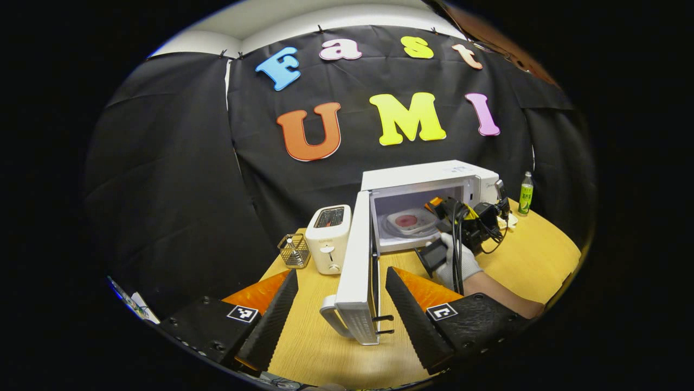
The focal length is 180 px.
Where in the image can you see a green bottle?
(525, 193)

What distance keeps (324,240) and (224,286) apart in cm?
63.9

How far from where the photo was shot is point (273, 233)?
841 millimetres

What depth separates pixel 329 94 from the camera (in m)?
0.670

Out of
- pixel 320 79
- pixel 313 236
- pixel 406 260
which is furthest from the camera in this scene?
pixel 320 79

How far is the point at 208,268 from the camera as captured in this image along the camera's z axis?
0.514 m

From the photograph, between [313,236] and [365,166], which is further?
[365,166]

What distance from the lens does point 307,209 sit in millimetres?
792

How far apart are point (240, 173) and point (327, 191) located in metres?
0.438

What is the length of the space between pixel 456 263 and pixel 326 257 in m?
0.306

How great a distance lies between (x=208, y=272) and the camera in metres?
0.507

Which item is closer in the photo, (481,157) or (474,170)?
(474,170)

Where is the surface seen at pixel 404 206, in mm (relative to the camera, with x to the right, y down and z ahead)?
(220, 32, 623)

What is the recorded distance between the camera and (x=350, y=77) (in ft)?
2.100

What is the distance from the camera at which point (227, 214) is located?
2.114 feet

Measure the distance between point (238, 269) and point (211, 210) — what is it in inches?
13.11

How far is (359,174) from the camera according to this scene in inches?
29.98

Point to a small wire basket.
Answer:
(294,251)

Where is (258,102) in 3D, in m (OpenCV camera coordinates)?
(-0.436, -0.545, 0.667)

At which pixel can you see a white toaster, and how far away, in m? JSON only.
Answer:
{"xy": [328, 239], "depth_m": 0.398}

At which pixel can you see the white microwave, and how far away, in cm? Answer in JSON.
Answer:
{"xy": [434, 179], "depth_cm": 40.1}
